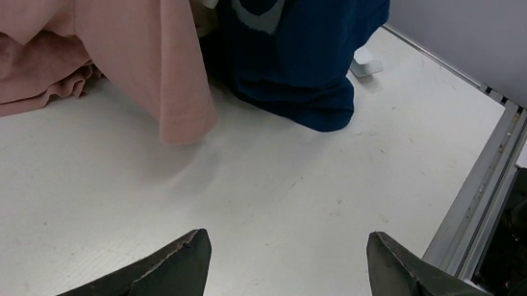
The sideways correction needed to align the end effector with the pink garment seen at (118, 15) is 135 millimetres to the left.
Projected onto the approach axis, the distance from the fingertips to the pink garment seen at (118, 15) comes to 206 millimetres.
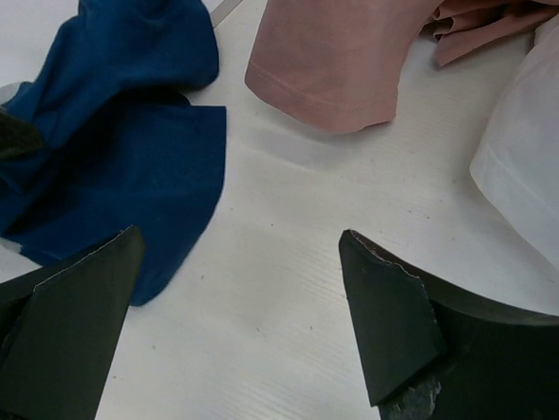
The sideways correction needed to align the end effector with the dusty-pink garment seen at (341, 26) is 51 millimetres to the right.
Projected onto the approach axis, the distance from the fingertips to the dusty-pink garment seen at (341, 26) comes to 115 millimetres.
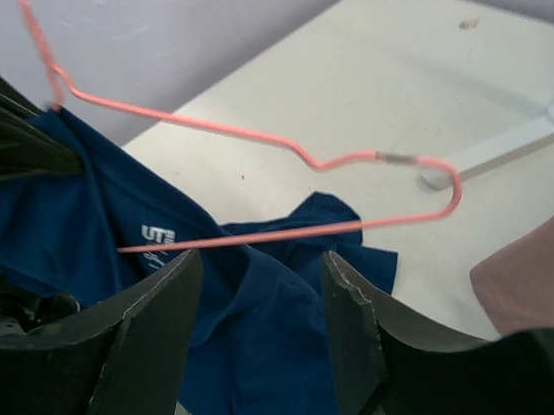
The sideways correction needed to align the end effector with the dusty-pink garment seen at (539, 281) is 171 millimetres to the right.
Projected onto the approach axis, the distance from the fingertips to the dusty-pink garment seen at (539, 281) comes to 43 millimetres.
